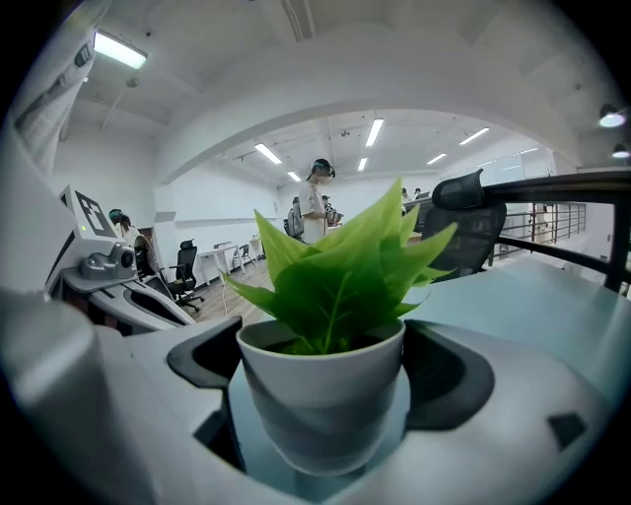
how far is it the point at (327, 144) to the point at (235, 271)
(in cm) around 463.3 cm
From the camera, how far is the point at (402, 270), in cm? around 7.4 cm
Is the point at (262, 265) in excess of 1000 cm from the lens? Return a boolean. false
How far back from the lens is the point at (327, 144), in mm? around 4021 mm
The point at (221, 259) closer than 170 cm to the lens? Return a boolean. false
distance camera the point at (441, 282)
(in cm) around 28.9 cm
